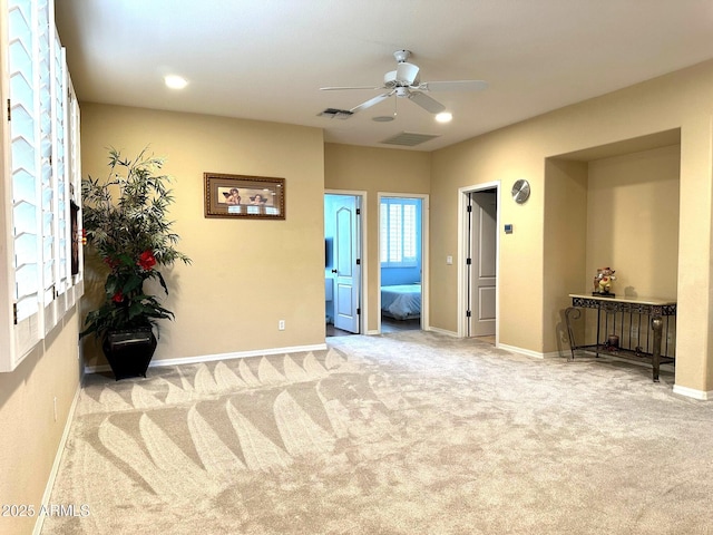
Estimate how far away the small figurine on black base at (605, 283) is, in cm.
509.8
